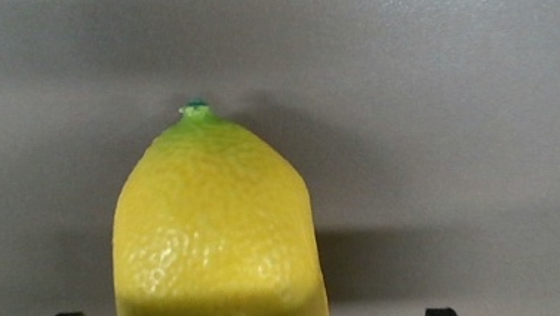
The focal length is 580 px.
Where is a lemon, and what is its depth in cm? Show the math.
Position in the image: (218, 273)
Edges: (114, 275), (314, 240)
Size in the image = √((314 − 114)² + (275 − 240)²) = 203 px
Real size ≈ 5.6 cm
Distance from the camera = focal length × real size / size in the image = 580 × 5.6 / 203 = 16.0 cm
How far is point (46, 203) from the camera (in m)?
0.204
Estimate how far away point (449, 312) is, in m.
0.144
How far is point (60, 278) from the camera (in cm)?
21.0
